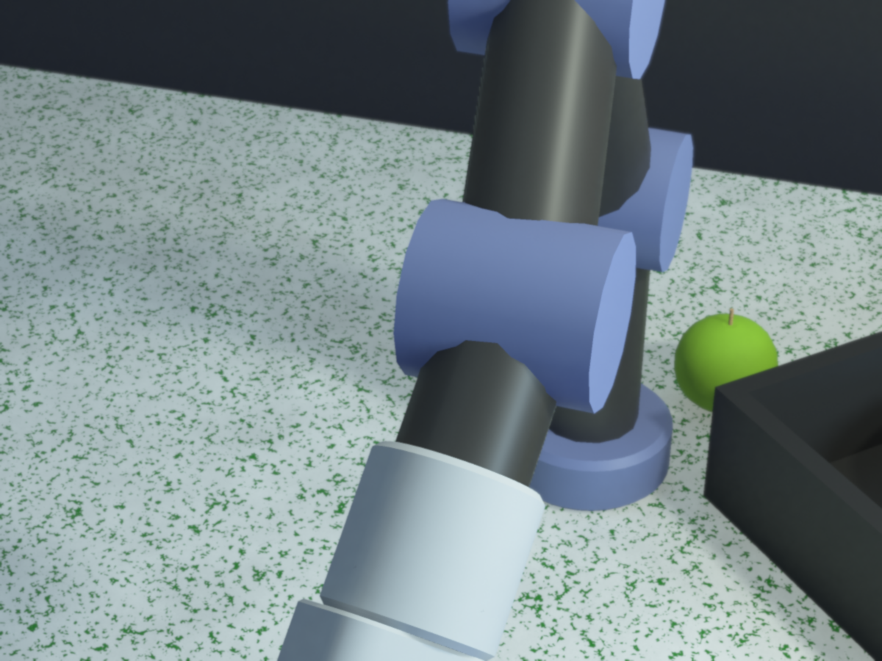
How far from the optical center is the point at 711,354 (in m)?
1.129

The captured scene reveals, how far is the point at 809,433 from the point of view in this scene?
3.582ft

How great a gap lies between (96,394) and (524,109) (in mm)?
470

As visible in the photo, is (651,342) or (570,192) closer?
(570,192)

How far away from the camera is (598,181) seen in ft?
2.611

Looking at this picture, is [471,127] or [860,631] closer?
[860,631]

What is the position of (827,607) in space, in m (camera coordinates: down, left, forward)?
(0.143, -0.199, 1.012)

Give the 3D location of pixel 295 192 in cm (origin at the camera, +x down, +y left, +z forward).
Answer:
(-9.7, 10.2, 137.3)

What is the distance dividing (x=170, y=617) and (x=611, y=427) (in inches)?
10.23

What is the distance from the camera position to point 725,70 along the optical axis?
1511 mm

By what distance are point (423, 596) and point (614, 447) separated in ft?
1.203

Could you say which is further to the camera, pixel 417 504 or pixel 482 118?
pixel 482 118

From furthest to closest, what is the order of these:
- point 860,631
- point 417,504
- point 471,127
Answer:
point 471,127, point 860,631, point 417,504

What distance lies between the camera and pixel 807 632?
1.006 meters

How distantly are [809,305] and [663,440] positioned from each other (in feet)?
0.727

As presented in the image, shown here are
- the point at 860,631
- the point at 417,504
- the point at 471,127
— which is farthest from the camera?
the point at 471,127

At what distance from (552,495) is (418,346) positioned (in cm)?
33.6

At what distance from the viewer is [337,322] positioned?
1238 mm

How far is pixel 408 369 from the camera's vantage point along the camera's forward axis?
30.67 inches

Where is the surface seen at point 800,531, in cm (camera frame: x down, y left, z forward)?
(10.4, -18.6, 101.5)

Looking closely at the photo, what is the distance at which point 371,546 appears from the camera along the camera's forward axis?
73.5 centimetres

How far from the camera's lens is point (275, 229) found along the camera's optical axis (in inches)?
52.41

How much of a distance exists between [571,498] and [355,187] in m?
0.382
